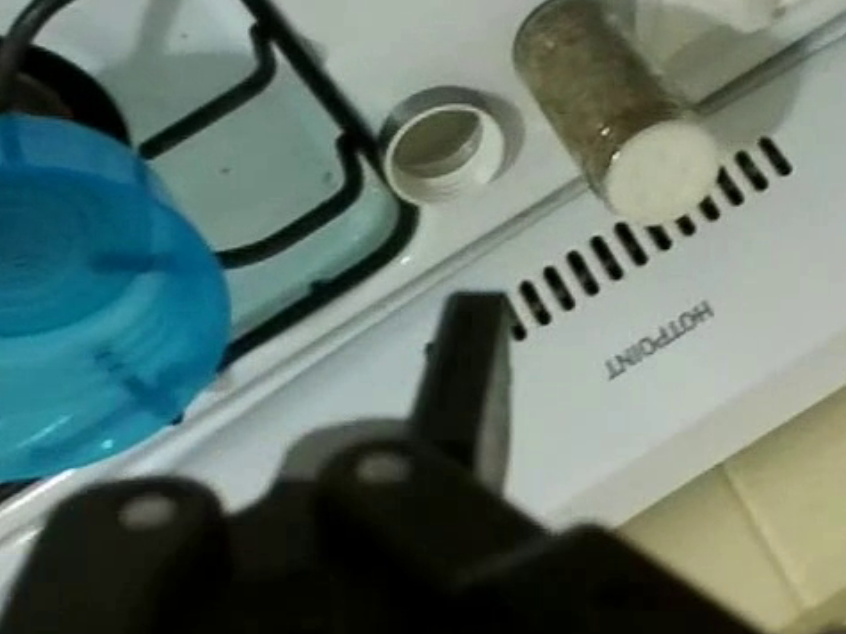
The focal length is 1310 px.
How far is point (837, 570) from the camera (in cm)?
47.1
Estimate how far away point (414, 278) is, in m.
0.52
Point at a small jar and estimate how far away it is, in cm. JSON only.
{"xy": [643, 150], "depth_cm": 41.0}
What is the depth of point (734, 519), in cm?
49.8
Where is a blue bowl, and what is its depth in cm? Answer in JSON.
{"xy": [2, 298], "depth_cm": 41.9}
